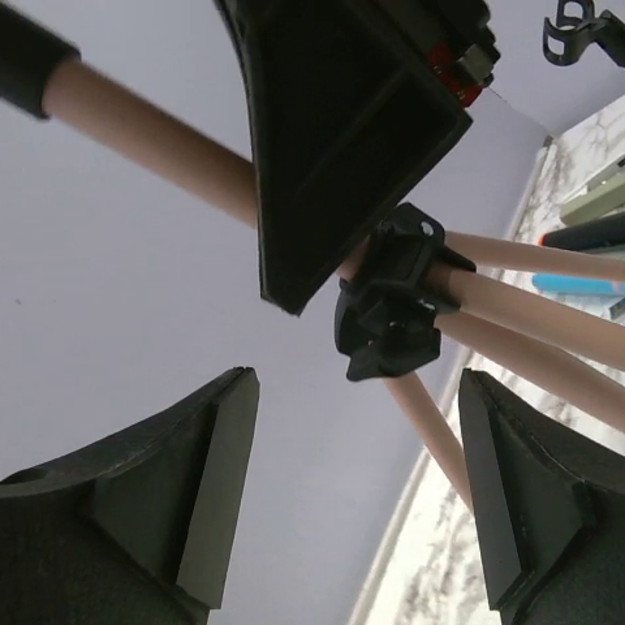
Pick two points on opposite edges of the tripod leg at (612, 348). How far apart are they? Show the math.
True size ~ 1.2 cm
Edge pixels: (607, 364), (620, 327)
Apparent size = sqrt((620 - 607)**2 + (364 - 327)**2) = 39 px
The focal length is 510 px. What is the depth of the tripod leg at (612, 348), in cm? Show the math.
Distance from the camera = focal length * true size / apparent size = 510 * 1.2 / 39 = 15.7 cm
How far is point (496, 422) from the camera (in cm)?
10.4
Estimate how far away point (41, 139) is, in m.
0.530
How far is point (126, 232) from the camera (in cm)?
55.8
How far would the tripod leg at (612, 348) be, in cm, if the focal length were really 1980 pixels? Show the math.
Distance from the camera = focal length * true size / apparent size = 1980 * 1.2 / 39 = 60.9 cm
